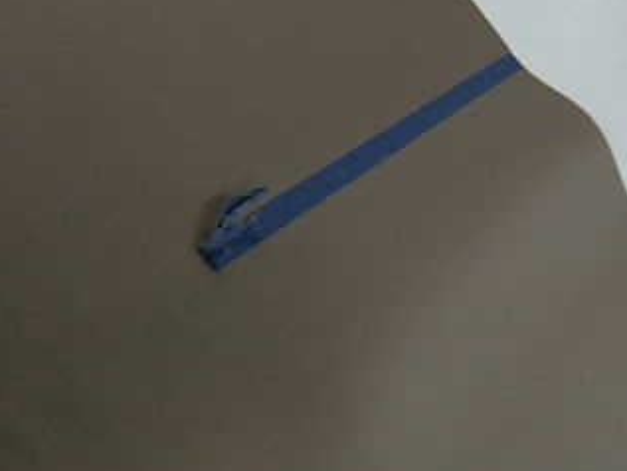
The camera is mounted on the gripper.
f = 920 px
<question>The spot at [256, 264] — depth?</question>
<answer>about 29.2 centimetres</answer>
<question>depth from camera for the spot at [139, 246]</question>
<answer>about 27.2 centimetres</answer>
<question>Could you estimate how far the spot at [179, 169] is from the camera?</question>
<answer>about 29.3 centimetres</answer>
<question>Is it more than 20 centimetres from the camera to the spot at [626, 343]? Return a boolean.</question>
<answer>true</answer>
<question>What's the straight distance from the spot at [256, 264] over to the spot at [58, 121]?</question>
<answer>about 7.2 centimetres</answer>
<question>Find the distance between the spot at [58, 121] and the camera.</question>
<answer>about 27.7 centimetres</answer>
